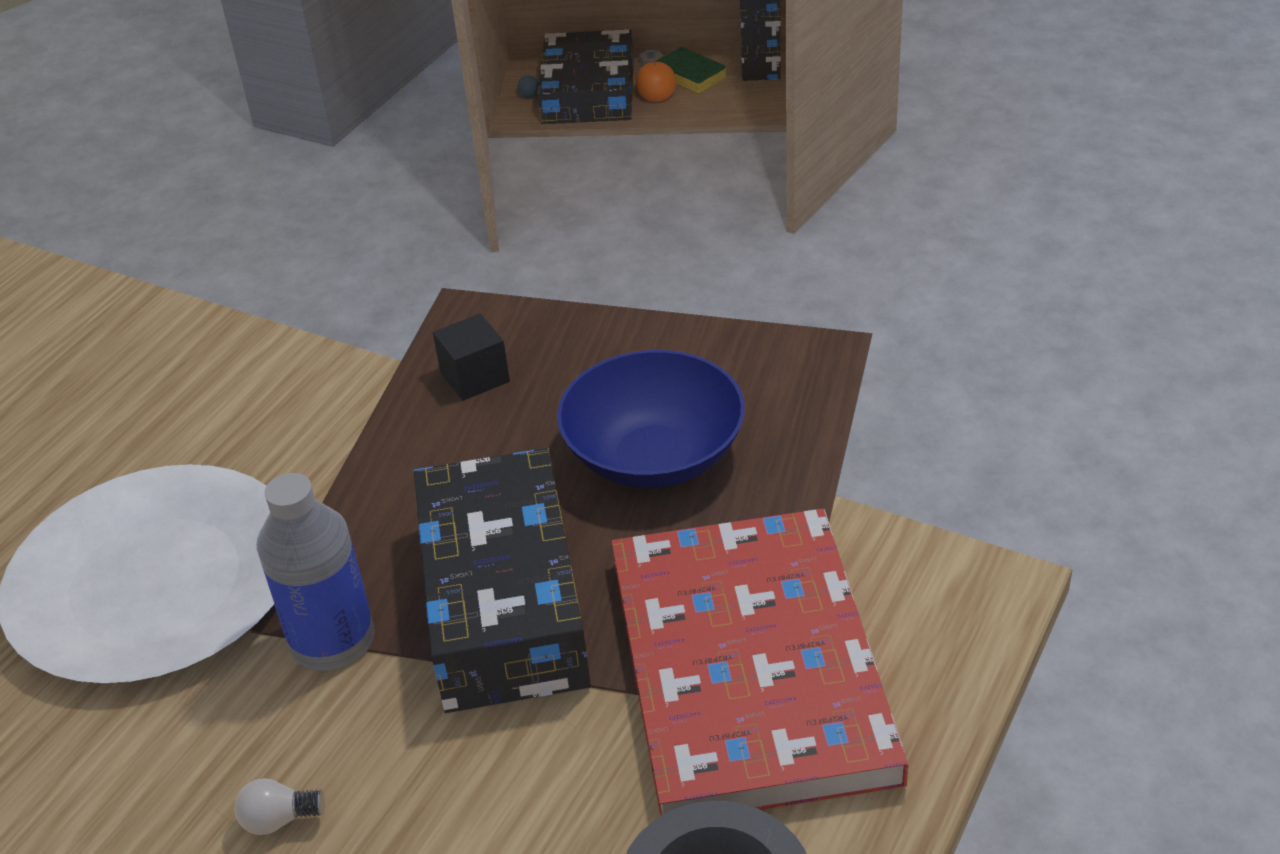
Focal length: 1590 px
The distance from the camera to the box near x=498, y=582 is 107.2 cm.
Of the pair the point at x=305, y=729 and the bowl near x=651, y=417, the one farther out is the bowl near x=651, y=417.
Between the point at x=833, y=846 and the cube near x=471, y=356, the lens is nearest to the point at x=833, y=846.
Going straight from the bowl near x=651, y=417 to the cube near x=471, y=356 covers 15.4 cm.
